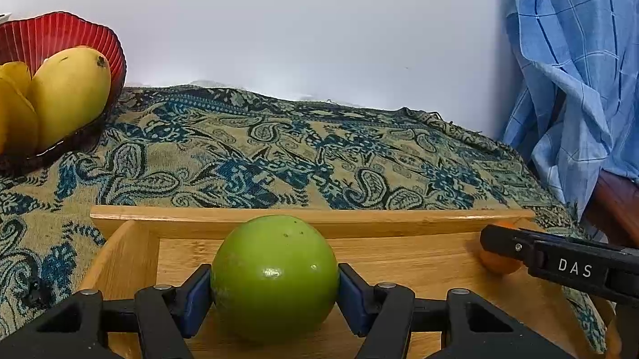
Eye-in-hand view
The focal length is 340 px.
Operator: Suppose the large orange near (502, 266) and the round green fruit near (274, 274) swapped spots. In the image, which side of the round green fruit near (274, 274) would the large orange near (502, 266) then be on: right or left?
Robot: Left.
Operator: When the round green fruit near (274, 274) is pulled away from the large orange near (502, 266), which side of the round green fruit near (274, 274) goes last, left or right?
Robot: Right.
